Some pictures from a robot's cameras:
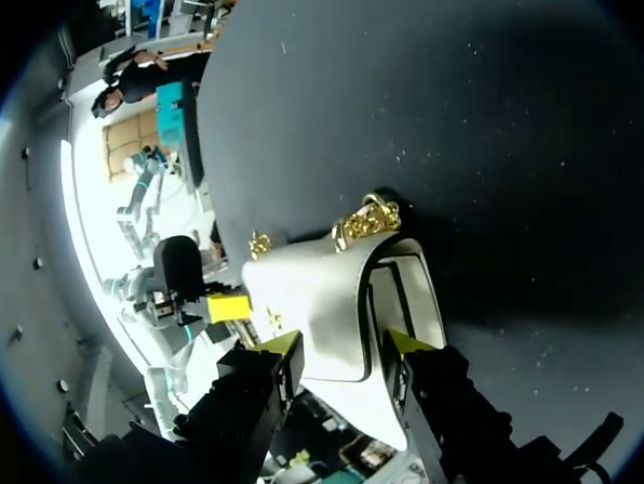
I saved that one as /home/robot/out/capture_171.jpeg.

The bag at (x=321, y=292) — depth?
around 11.0 cm
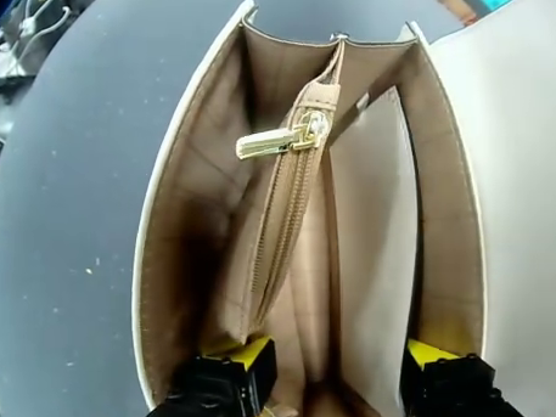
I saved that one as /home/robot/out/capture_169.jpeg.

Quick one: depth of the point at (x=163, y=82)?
around 17.5 cm
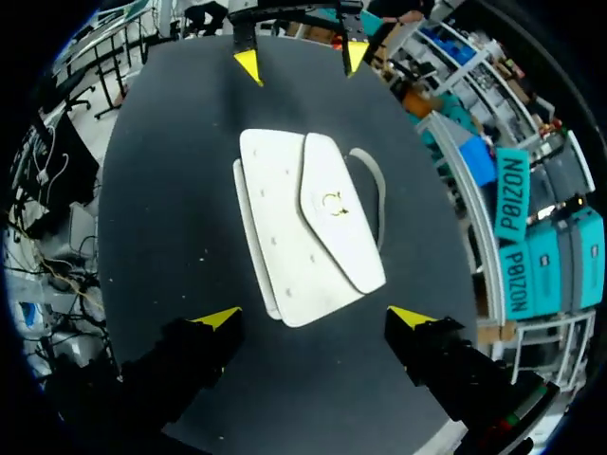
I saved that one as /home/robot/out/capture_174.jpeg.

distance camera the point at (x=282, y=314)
around 15.8 cm
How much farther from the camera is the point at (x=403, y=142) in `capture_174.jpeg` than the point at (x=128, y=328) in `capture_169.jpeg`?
26.6 cm
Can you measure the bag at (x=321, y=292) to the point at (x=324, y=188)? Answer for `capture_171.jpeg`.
around 8.3 cm
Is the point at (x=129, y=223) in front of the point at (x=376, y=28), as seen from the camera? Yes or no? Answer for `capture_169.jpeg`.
yes
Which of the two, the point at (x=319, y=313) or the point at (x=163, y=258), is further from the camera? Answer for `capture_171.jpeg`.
the point at (x=163, y=258)
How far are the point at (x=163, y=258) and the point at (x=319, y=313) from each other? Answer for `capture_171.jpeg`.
around 23.0 cm
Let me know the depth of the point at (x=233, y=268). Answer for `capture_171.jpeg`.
around 65.1 cm
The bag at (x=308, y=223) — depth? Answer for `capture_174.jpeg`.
around 18.7 cm
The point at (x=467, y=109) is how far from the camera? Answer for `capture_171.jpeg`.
around 6.7 cm
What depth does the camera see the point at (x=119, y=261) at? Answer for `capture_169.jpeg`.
around 14.9 cm
